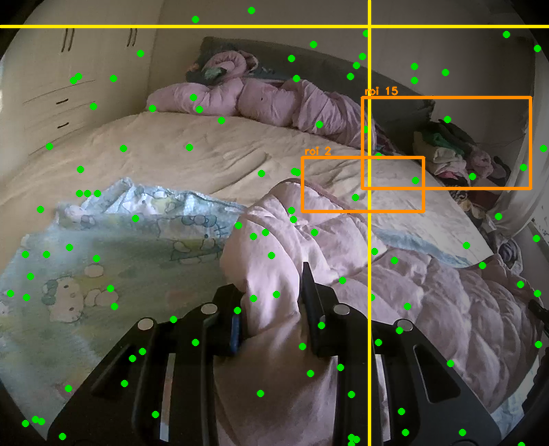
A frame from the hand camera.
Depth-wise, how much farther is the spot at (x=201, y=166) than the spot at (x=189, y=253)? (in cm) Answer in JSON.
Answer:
{"value_cm": 25.1}
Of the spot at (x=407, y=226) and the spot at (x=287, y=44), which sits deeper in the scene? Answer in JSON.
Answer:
{"value": "spot at (x=287, y=44)"}
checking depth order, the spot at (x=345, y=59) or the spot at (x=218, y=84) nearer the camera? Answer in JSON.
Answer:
{"value": "spot at (x=218, y=84)"}
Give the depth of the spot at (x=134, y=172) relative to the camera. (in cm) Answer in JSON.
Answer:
{"value_cm": 43.9}
